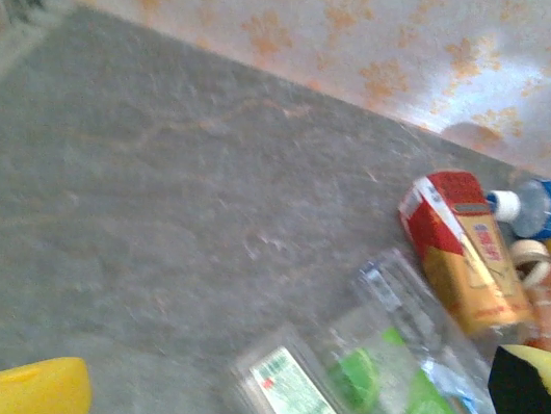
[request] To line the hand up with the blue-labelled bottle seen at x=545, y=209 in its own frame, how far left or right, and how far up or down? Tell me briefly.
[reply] Move the gripper 24.9 centimeters right and 9.4 centimeters down.
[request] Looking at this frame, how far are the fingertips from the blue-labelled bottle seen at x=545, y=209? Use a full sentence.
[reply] The gap from the gripper tips to the blue-labelled bottle seen at x=545, y=209 is around 39.5 centimeters.
